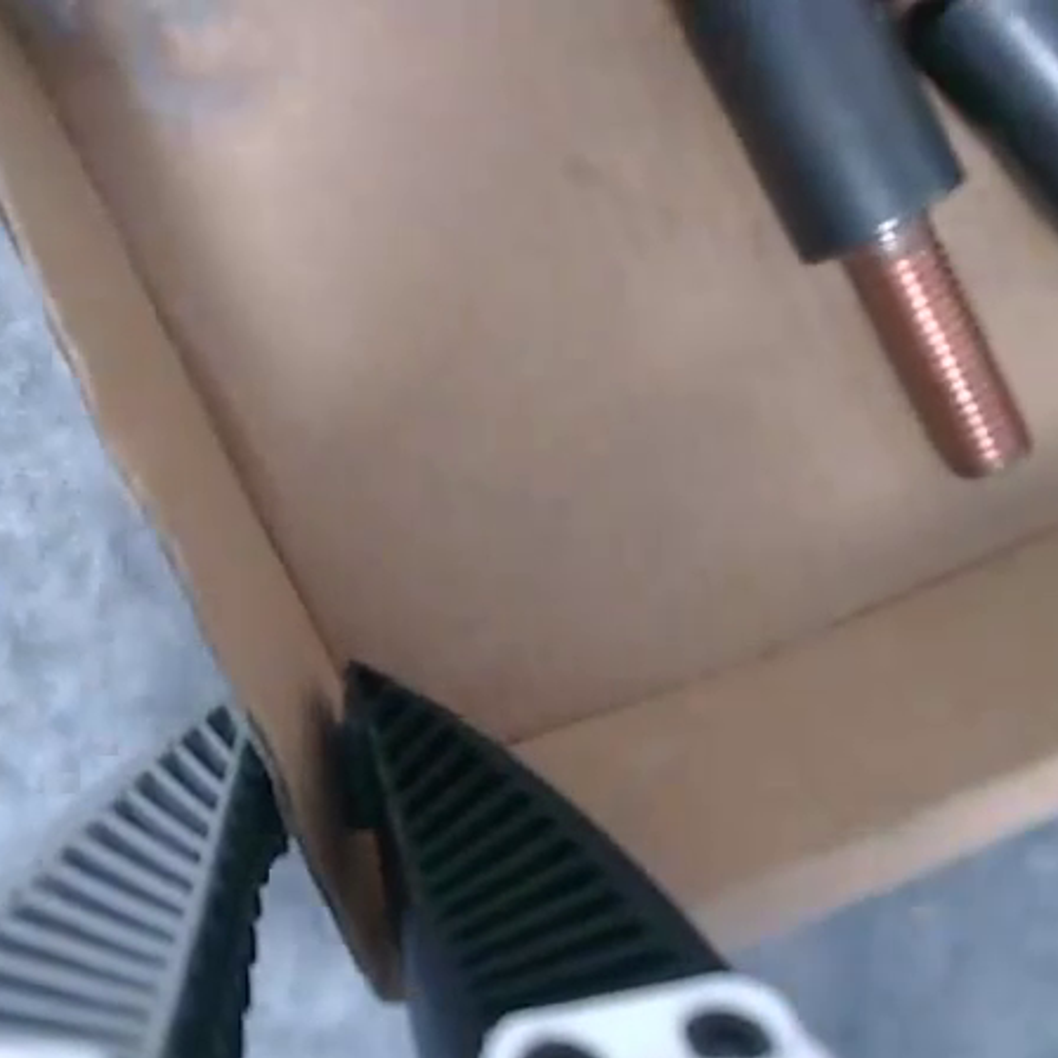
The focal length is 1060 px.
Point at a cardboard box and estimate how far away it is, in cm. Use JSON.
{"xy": [480, 400], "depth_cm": 14.7}
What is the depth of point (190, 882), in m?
0.093
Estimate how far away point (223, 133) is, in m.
0.141
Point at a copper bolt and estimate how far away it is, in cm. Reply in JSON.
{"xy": [926, 324], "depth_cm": 13.9}
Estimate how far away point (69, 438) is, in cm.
15.0
